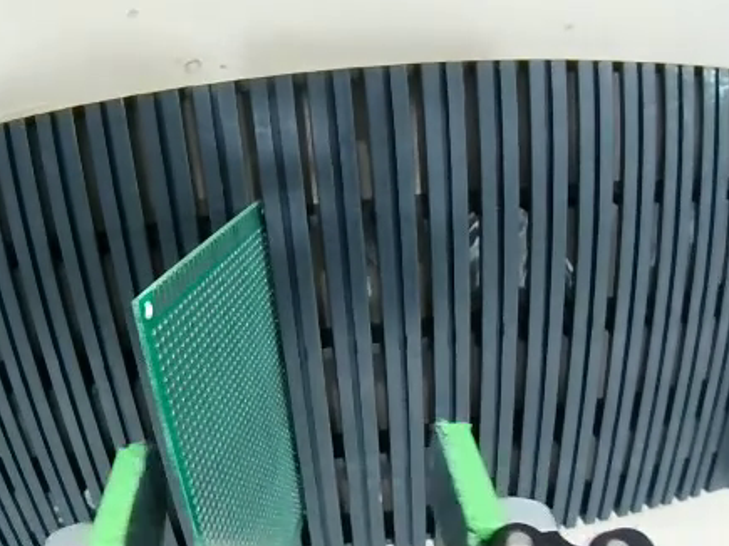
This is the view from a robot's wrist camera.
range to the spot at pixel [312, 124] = 0.16 meters
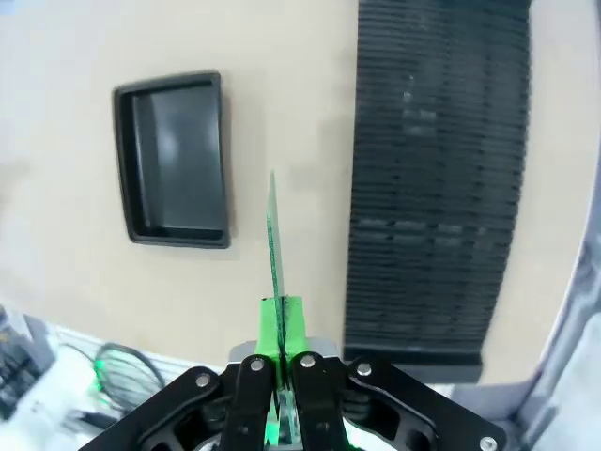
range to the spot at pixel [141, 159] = 0.37 meters
